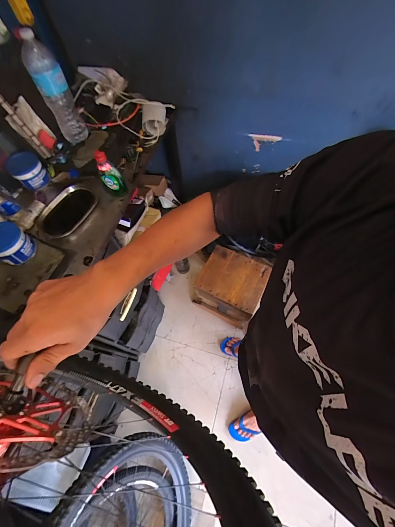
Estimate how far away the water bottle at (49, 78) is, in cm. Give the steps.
Edges: (20, 27), (84, 141)
True size ≈ 42.7 cm
Size in pixels = √((84 − 20)² + (141 − 27)²) = 131 px
Focal length ≈ 240 px
Depth = focal length × true size ÷ size in pixels = 240 × 42.7 ÷ 131 = 78.2 cm
